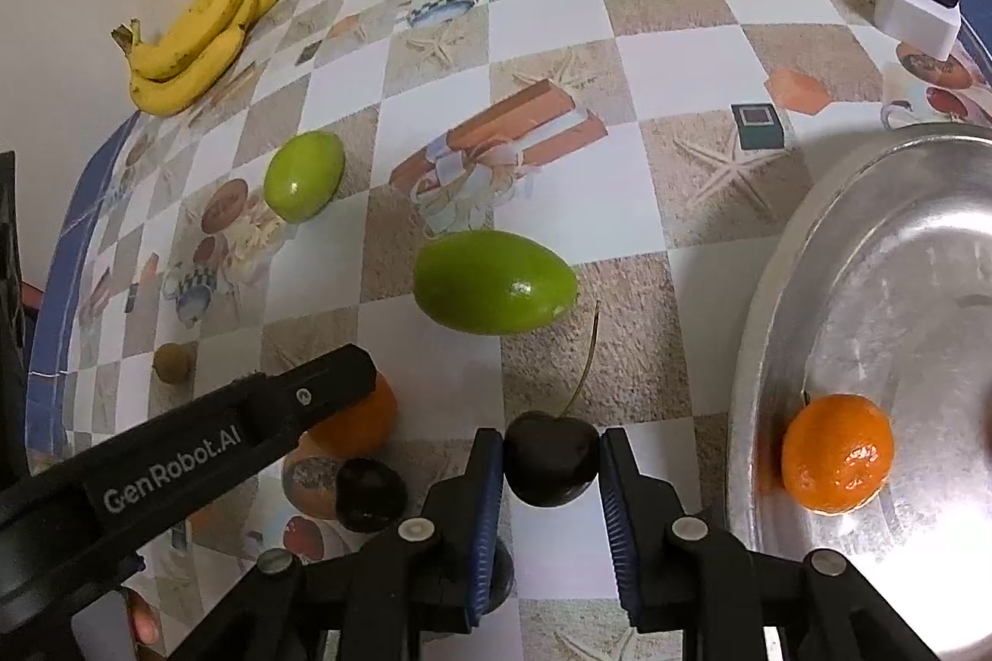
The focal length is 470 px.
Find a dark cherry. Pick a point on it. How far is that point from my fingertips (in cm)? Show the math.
Where the fingertips would meet: pixel (549, 451), depth ≈ 12.9 cm
Dark cherry: pixel (549, 453), depth ≈ 11.8 cm
Forward = object depth − fingertip depth = 11.8 − 12.9 = -1.1 cm
Right of the fingertips ≈ 0.0 cm
Down from the fingertips ≈ -0.2 cm
Total distance = √(forward² + right² + down²) = √((-1.1)² + 0.0² + (-0.2)²) = 1.1 cm
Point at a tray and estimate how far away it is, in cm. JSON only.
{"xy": [928, 286], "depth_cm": 13.4}
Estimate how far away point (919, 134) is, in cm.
11.8
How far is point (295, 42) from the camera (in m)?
0.292
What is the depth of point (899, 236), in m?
0.138
